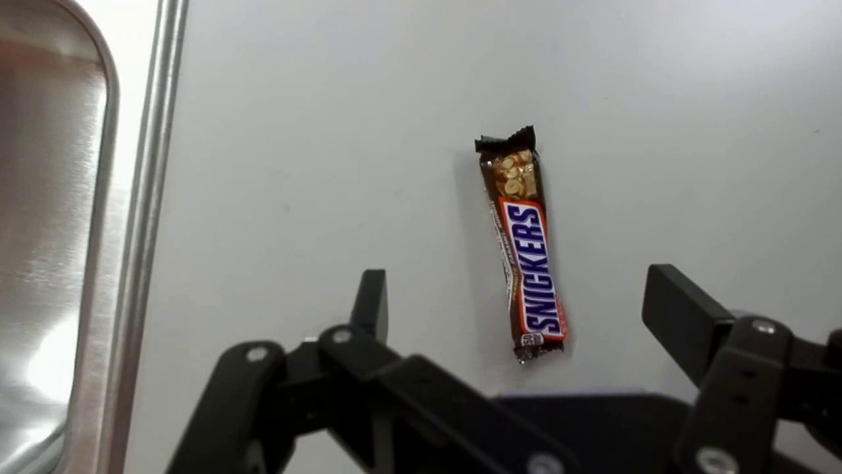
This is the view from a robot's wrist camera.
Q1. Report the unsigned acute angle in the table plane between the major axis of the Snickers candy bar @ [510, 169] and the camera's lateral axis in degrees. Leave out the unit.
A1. 78

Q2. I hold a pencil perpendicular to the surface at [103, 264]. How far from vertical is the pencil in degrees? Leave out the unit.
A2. 15

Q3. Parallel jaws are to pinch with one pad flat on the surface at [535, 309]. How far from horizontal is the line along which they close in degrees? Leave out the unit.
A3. 85

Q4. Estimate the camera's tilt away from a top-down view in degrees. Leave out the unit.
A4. 10

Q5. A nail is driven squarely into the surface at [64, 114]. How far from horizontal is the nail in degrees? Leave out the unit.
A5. 78

